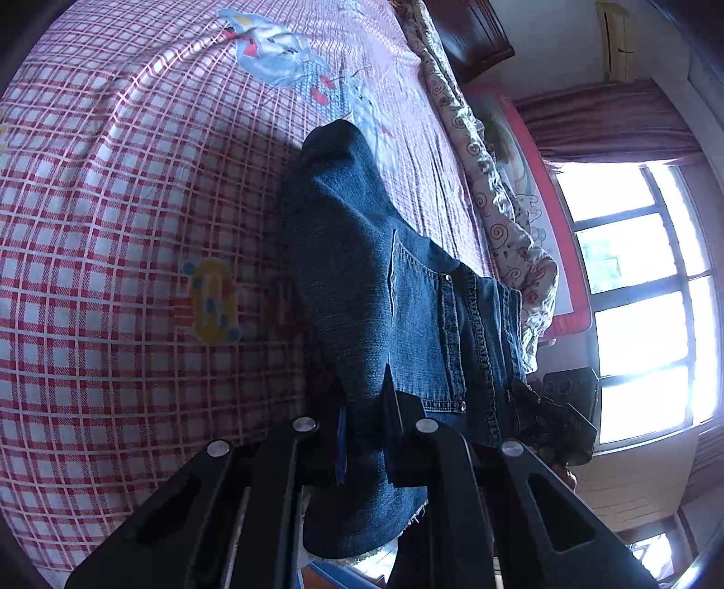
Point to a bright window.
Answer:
(642, 295)

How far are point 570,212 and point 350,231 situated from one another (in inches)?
94.53

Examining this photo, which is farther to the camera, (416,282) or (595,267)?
(595,267)

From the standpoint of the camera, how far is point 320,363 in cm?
17.5

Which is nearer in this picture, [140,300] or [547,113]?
[140,300]

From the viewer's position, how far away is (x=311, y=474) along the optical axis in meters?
0.07

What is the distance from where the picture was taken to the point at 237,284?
0.14 metres

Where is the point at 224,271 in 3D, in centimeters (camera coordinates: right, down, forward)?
(-7.1, -1.7, 13.2)

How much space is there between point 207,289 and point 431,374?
0.14 metres

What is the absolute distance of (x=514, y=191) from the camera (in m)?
1.37

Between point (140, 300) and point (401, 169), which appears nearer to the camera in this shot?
point (140, 300)

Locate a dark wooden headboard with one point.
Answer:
(470, 36)

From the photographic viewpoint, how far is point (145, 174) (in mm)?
96

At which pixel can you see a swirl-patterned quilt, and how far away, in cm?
(511, 236), 73.0 cm

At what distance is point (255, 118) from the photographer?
159 millimetres

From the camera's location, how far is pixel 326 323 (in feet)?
0.37

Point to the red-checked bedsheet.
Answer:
(113, 226)

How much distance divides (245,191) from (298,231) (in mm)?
54

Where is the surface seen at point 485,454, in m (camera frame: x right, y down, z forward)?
(0.038, 0.046, 0.071)

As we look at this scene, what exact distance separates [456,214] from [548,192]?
117.6 cm

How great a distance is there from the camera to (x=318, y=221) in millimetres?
129
